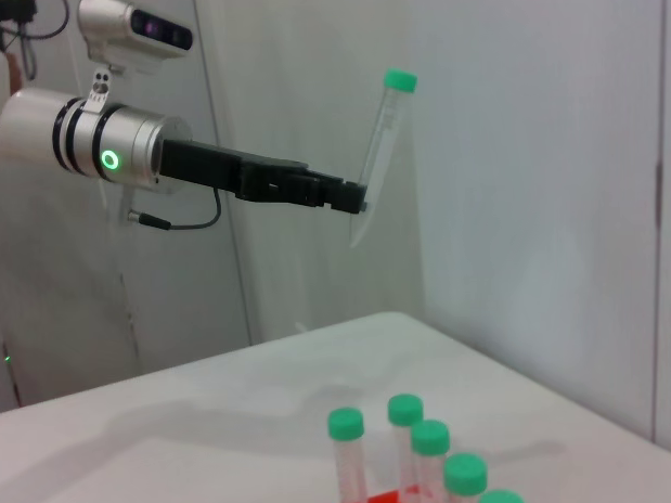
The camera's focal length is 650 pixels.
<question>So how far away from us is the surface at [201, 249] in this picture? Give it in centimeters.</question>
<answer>Somewhere near 185 cm.</answer>
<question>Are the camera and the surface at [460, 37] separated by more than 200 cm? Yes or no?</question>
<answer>No.</answer>
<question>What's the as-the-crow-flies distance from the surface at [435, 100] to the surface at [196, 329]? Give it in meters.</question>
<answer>Around 1.31 m.</answer>
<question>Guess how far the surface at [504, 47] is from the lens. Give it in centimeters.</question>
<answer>Roughly 66 cm.</answer>
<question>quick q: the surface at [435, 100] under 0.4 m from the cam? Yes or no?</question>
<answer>No.</answer>
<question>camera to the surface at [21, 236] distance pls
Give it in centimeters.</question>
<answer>Around 171 cm.</answer>
